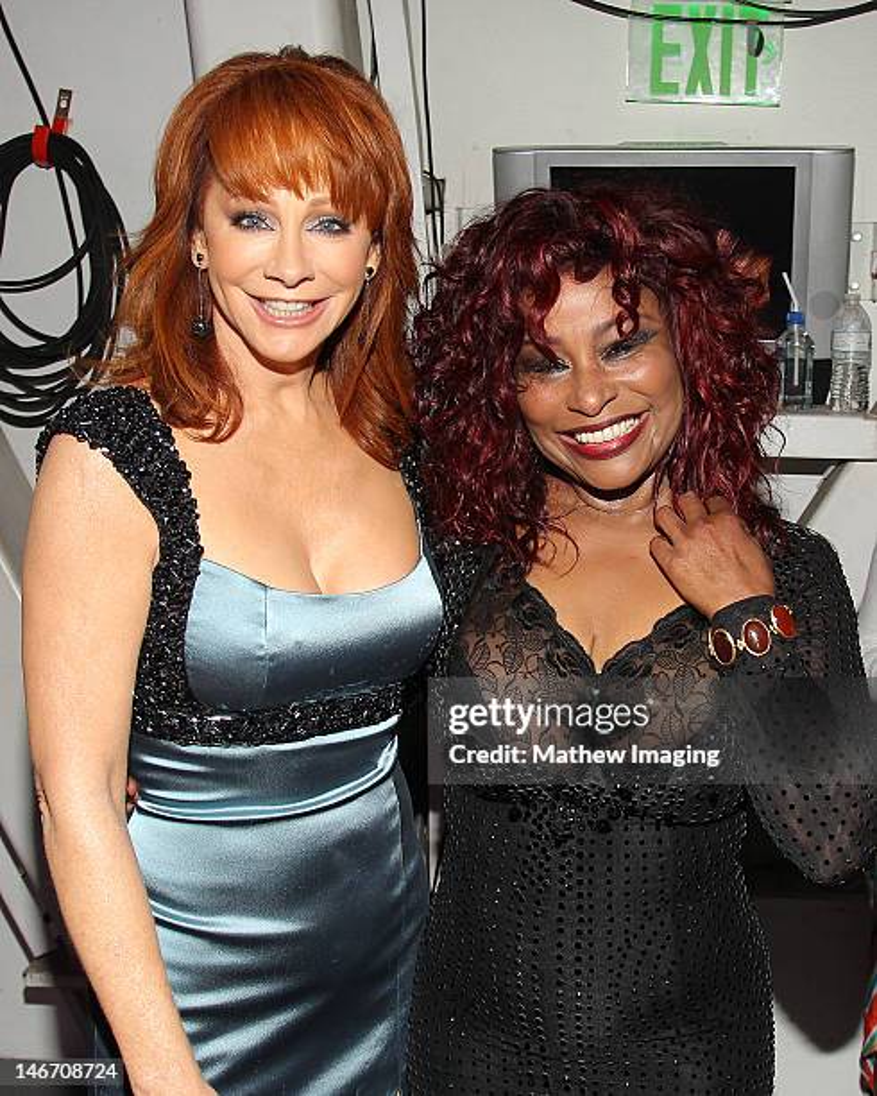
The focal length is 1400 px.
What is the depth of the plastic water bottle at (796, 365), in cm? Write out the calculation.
Endpoints: (796, 310), (796, 409)
Actual size ≈ 19.5 cm
Size in the image = 409 − 310 = 99 px
Distance = focal length × actual size ÷ size in the image = 1400 × 19.5 ÷ 99 = 275.8 cm
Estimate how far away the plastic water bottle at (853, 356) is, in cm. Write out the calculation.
Endpoints: (854, 283), (847, 413)
Actual size ≈ 25.9 cm
Size in the image = √((854 − 847)² + (413 − 283)²) = 130 px
Distance = focal length × actual size ÷ size in the image = 1400 × 25.9 ÷ 130 = 278.9 cm
